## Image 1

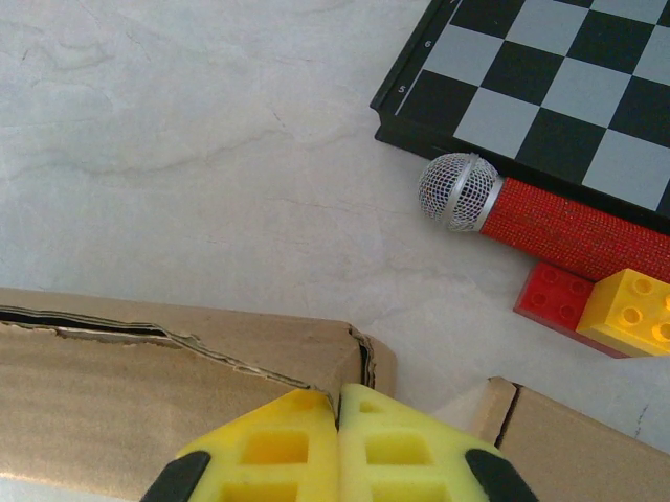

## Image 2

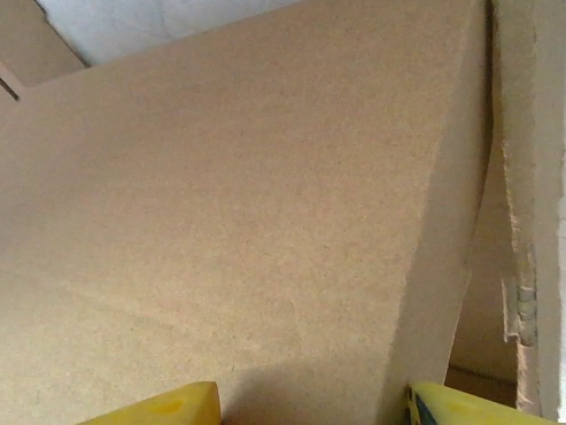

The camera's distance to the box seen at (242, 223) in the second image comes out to 123 millimetres.
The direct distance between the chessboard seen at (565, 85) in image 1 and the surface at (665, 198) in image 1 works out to 89 millimetres.
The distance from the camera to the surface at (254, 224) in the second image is 120 millimetres.
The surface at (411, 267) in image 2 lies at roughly 91 millimetres from the camera.
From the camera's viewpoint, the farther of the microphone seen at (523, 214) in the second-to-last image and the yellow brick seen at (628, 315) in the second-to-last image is the microphone.
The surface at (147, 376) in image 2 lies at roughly 118 millimetres from the camera.
